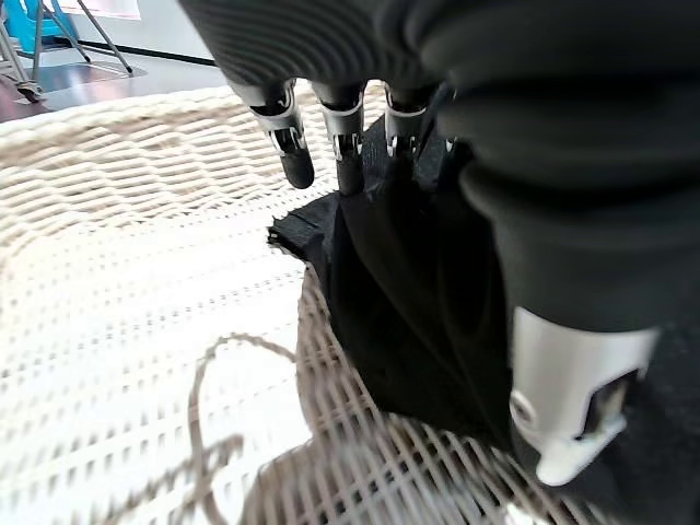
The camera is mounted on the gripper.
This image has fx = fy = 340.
- What is the depth value of the point at (159,228) (centimetres)?
- 22.0 cm
- Range to the point at (549,159) (centimetres)?
- 4.7 cm
- Camera distance of the point at (251,44) (centimetres)?
- 6.7 cm
- Need depth of the point at (468,391) from the camera. Use centimetres.
- 12.2 cm
- How much is the distance from the point at (553,326) to the point at (251,44) (centimetres)?
- 7.8 cm
- What distance is the point at (553,326) from the camera at (centimetres)?
- 6.3 cm
